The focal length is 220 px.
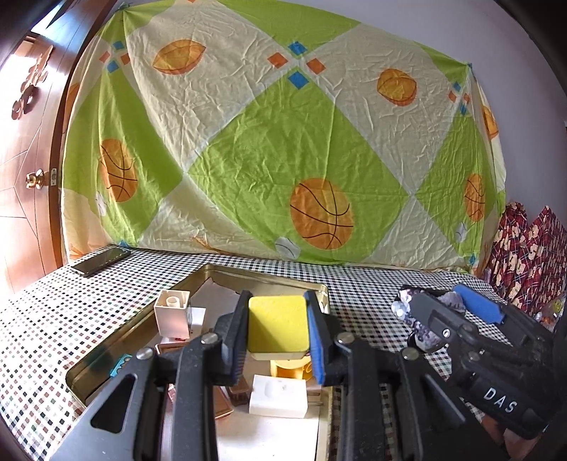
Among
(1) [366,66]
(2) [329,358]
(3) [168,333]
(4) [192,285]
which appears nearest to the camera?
(2) [329,358]

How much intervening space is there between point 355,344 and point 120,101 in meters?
0.65

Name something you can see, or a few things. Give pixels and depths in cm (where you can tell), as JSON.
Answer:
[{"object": "white block", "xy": [278, 395], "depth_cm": 14.6}, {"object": "gold metal tray", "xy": [270, 278], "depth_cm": 32.7}, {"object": "wooden door", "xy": [24, 159]}, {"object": "yellow square box", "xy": [277, 325], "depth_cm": 9.9}, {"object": "black phone", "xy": [100, 261], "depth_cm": 36.4}, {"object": "basketball-print sheet", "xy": [283, 142], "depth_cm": 42.2}]

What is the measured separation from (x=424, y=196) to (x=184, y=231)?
62.0 centimetres

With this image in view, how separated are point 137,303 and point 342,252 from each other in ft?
1.45

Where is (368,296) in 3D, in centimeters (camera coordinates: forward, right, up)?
(38.8, 17.9, -10.6)

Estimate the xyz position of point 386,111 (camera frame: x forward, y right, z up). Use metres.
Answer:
(0.411, 0.267, 0.321)

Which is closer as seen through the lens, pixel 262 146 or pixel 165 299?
pixel 165 299

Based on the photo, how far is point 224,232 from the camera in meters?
0.50

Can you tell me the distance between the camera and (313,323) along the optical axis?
0.09 meters

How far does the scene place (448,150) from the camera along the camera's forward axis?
438mm

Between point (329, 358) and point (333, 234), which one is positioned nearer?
point (329, 358)

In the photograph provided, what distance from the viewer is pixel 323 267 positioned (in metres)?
0.52

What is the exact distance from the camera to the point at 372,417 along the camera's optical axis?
4.0 cm

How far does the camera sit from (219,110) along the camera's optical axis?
0.39 metres

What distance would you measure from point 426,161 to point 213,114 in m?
0.54

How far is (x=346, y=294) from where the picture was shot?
39.4 centimetres

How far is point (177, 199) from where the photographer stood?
460 mm
